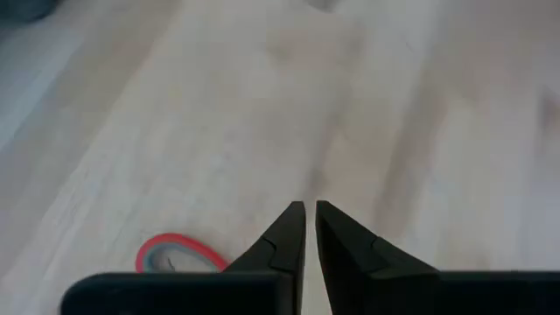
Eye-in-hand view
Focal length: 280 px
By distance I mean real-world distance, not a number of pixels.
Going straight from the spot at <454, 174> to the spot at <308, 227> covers 10.4 centimeters.
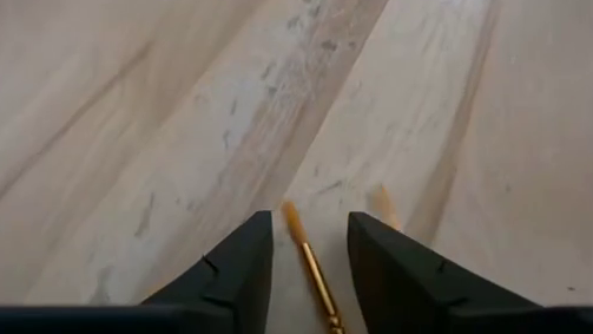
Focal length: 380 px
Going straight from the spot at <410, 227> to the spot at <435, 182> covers 1.7 centimeters.
